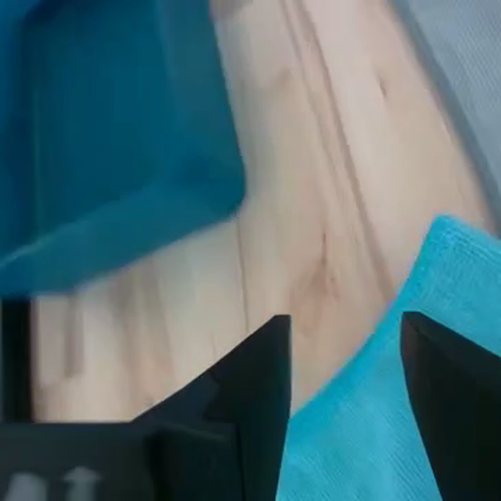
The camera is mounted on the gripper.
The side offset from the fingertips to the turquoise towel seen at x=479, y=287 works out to 5.1 centimeters right.
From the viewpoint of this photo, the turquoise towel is 15.4 centimeters away.
